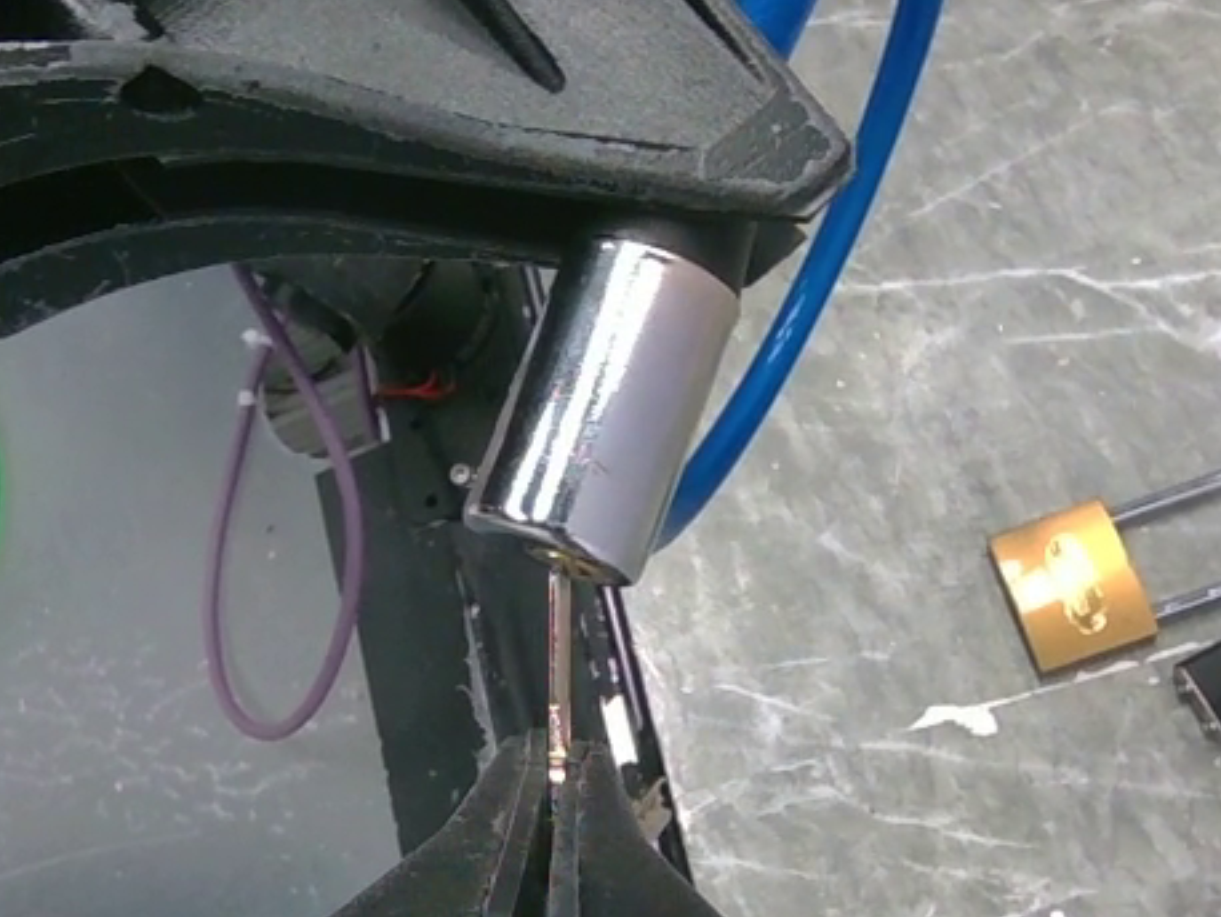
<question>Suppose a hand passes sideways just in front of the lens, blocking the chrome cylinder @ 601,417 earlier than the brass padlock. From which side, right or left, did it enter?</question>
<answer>Left.</answer>
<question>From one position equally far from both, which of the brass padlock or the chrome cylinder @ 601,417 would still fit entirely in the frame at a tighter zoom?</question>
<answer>The chrome cylinder.</answer>
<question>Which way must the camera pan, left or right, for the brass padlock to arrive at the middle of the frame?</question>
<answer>Right.</answer>
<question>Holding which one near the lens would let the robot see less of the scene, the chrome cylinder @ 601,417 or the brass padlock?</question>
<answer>The brass padlock.</answer>
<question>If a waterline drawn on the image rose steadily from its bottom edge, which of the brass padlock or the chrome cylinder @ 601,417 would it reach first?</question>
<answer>The brass padlock.</answer>
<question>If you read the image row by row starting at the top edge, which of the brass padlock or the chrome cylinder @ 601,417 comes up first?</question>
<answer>The chrome cylinder.</answer>
